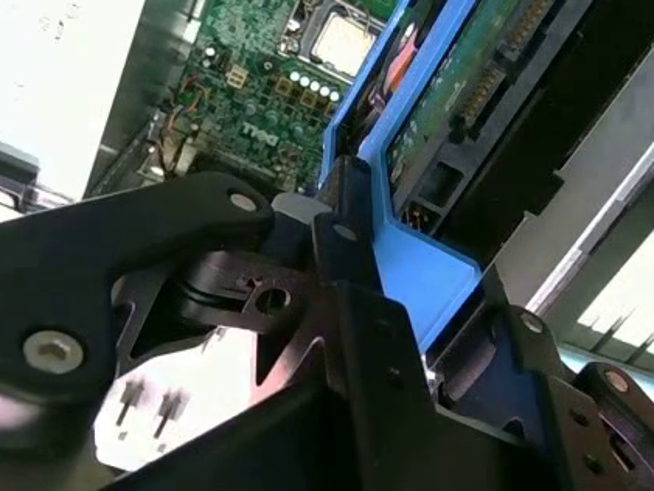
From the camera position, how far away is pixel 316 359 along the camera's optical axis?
0.093 m

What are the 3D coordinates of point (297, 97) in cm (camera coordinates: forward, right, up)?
(42.7, -2.0, 10.2)

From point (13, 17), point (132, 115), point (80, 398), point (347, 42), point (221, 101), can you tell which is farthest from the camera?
point (221, 101)

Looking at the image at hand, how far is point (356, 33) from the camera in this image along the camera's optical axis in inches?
15.71

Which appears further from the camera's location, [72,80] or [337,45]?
[337,45]

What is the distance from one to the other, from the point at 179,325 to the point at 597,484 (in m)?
0.069

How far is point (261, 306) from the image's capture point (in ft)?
0.360

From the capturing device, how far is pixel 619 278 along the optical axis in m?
0.514

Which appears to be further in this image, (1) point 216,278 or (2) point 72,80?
(2) point 72,80

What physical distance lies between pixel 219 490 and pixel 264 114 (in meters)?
0.387

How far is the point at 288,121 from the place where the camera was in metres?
0.435

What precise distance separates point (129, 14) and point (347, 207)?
0.184m

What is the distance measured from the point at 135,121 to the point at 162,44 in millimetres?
51

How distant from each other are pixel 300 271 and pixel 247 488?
0.049m

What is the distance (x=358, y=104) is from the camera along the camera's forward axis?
232 millimetres

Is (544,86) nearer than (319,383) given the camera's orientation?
No

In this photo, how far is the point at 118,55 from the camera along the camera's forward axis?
27.6 cm

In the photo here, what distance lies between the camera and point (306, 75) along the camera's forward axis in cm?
41.8

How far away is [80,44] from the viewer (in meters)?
0.274

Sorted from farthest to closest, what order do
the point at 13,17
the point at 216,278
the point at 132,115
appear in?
the point at 132,115 > the point at 13,17 > the point at 216,278

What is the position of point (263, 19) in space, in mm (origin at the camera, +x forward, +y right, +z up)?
(402, -41, 145)

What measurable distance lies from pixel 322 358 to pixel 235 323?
2.3cm

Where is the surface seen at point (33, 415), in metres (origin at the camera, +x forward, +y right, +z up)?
(0.064, -0.030, -0.018)
